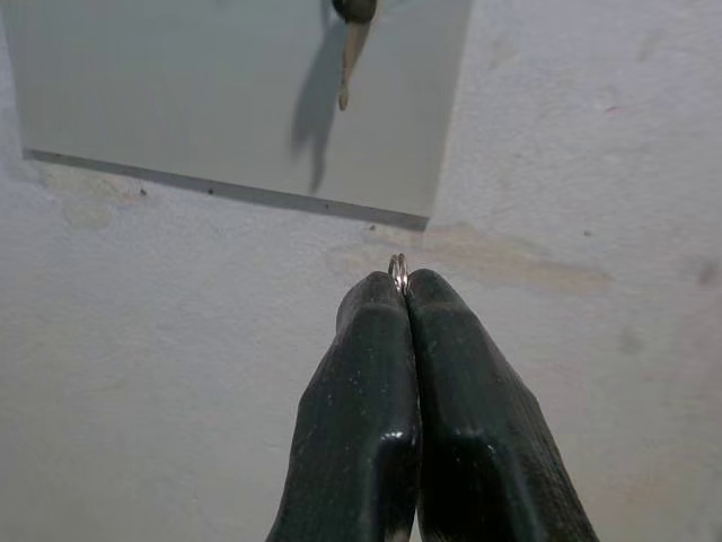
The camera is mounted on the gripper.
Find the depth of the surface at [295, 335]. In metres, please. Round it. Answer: 0.35 m
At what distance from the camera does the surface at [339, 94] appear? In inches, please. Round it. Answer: 11 in
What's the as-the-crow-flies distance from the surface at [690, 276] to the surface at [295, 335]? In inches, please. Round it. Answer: 11 in
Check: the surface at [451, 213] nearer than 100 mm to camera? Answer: No
